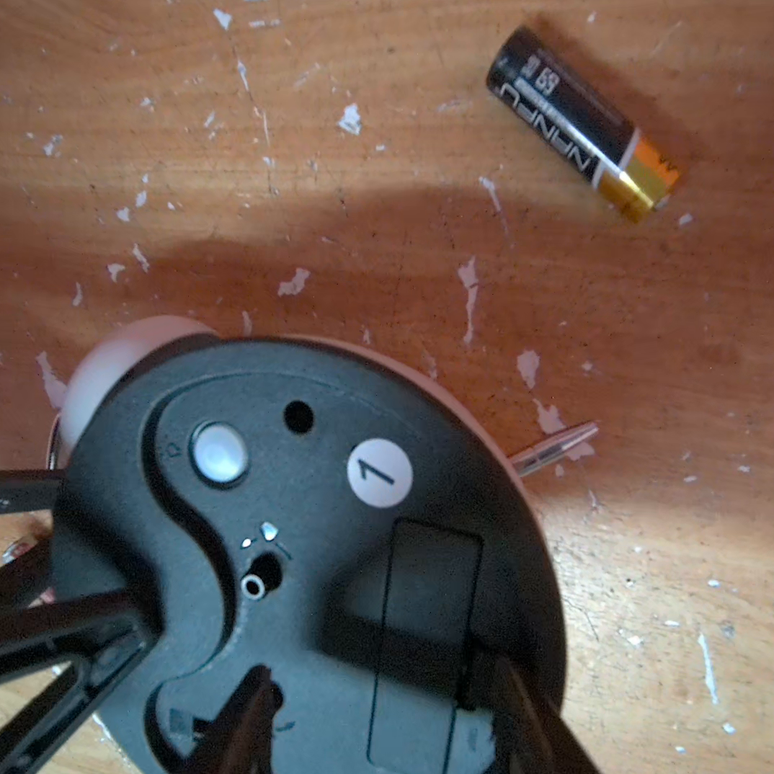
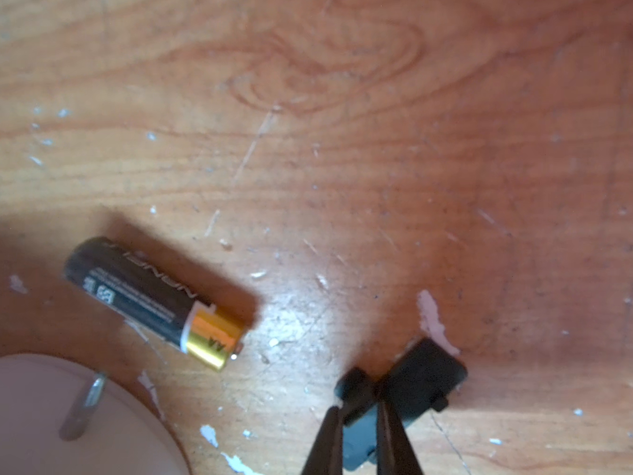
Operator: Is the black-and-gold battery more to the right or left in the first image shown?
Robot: right
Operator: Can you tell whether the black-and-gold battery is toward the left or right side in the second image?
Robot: left
